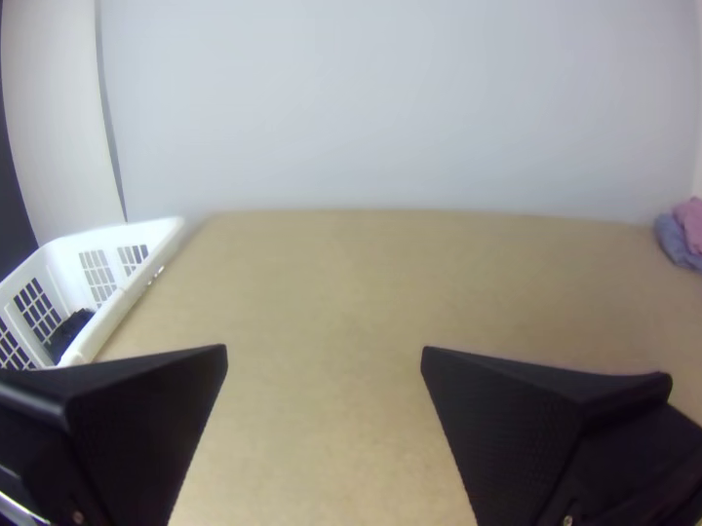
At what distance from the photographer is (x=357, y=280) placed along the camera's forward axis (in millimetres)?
386

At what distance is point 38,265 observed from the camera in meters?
0.47

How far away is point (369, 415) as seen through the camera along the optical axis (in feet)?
0.75

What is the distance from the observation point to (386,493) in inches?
6.84

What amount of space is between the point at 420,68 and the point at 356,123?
7.51 inches

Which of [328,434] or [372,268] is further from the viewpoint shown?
[372,268]

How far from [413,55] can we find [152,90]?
62.7cm

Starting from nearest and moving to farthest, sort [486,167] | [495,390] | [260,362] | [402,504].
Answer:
[495,390] < [402,504] < [260,362] < [486,167]

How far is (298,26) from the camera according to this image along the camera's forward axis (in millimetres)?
587

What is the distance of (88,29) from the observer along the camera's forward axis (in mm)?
538

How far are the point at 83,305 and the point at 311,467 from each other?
2.211 feet

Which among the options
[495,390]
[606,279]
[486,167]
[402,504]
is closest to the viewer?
[495,390]

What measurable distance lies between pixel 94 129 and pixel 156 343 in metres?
0.81

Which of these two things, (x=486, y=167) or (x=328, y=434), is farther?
(x=486, y=167)

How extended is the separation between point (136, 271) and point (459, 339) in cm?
37.9

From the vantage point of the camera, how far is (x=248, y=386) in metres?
0.25

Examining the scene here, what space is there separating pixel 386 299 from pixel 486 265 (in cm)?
15.4

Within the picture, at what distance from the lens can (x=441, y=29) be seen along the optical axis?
57.7 centimetres

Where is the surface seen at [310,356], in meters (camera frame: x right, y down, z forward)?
(-0.034, 0.081, 0.281)

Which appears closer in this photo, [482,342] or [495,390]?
[495,390]

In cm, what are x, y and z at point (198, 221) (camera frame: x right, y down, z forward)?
(-40.2, -11.2, 82.2)

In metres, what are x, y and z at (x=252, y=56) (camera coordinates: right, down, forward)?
(-0.209, -0.462, 0.620)

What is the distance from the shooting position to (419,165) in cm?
72.9
